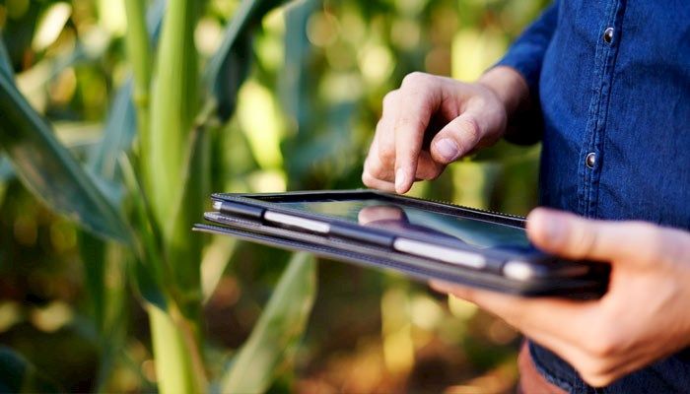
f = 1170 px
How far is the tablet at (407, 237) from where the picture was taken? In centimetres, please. I'd say 65.4 cm.
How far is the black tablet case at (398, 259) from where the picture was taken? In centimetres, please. I'd say 64.8 cm.
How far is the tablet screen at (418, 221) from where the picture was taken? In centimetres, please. I'd say 75.2 cm.
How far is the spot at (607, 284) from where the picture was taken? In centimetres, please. I'd say 65.2 cm.
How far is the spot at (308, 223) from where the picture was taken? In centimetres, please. I'd say 69.6 cm.
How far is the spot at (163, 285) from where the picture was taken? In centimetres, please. I'd say 103.3 cm.
